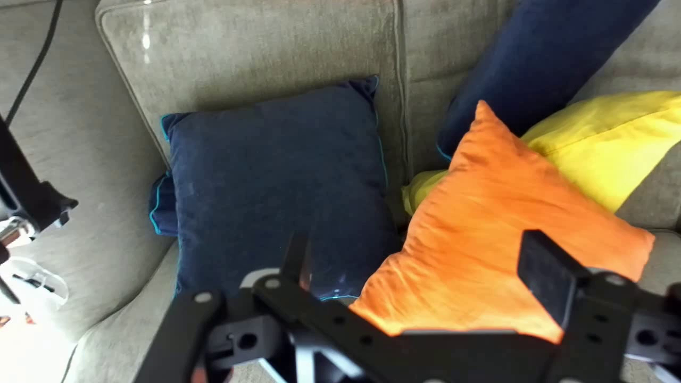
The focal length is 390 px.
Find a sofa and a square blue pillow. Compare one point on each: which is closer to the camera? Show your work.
Sofa: at (249, 58), depth ~ 73.9 cm
Square blue pillow: at (282, 185), depth ~ 63.3 cm
Compare the depths: 63.3 < 73.9
Closer to the camera: square blue pillow
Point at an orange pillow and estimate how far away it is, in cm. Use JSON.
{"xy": [495, 229], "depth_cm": 49.2}
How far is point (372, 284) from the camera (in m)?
0.554
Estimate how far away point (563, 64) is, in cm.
56.6
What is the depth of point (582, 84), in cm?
61.2
